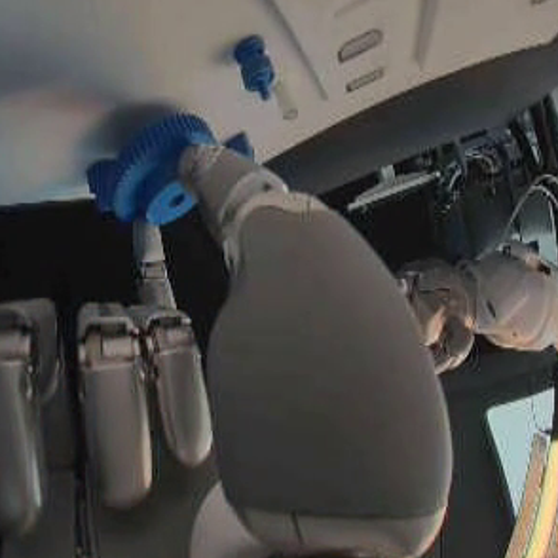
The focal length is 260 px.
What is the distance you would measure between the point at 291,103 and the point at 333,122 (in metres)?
0.09

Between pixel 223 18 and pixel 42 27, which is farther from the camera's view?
pixel 223 18

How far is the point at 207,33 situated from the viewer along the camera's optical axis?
0.07 meters

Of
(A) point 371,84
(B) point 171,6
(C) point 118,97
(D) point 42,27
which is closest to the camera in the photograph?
(D) point 42,27

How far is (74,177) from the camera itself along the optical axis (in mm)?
113

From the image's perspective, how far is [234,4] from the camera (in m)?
0.07

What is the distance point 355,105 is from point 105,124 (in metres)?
0.18

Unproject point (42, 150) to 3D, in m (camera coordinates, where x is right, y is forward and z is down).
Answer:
(-0.105, 0.077, -0.049)

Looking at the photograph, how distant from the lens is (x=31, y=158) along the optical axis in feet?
0.25

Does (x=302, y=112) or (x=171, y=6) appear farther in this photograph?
(x=302, y=112)

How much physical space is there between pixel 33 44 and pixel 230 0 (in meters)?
0.06

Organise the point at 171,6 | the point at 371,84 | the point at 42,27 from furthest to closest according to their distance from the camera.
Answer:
the point at 371,84
the point at 171,6
the point at 42,27

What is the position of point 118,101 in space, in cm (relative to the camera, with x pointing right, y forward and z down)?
(-6.4, 8.3, -6.2)

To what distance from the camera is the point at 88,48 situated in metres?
0.05

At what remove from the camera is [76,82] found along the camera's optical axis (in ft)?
0.20

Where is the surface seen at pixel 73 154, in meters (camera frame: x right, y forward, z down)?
(-0.101, 0.095, -0.053)

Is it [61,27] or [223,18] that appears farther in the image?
[223,18]

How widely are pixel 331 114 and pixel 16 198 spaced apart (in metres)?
0.23

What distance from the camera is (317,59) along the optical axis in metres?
0.11

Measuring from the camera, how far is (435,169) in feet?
4.18

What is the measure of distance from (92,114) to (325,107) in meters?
0.15

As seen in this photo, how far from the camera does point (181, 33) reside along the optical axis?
0.07 m

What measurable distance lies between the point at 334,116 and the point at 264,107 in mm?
79
